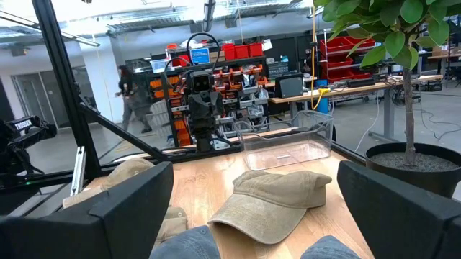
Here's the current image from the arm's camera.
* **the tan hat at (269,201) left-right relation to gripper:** right
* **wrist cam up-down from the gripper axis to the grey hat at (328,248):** 15.5 cm down
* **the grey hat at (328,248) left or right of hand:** right
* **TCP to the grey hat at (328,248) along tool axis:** 9.8 cm
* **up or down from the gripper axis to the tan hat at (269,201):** down
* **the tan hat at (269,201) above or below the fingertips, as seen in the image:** below
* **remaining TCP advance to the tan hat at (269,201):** 22.5 cm
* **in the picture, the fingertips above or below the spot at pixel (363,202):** above
